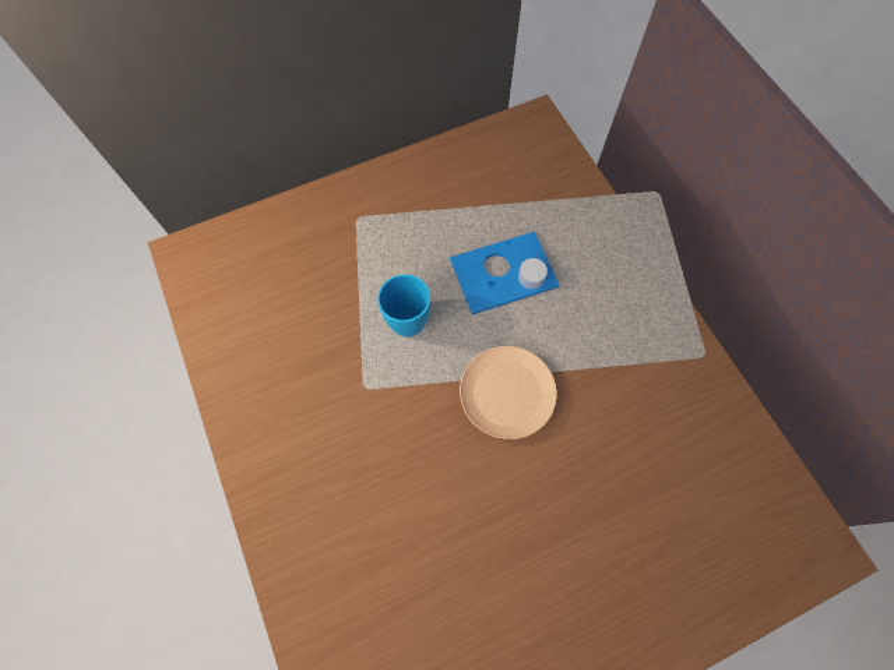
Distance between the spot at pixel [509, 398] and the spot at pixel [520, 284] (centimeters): 21.5
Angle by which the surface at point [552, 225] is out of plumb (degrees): 90
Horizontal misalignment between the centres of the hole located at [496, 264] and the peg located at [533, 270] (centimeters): 6.8
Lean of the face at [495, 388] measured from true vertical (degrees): 90
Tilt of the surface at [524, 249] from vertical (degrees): 90
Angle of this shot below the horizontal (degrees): 68
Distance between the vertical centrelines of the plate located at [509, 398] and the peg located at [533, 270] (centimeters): 22.4
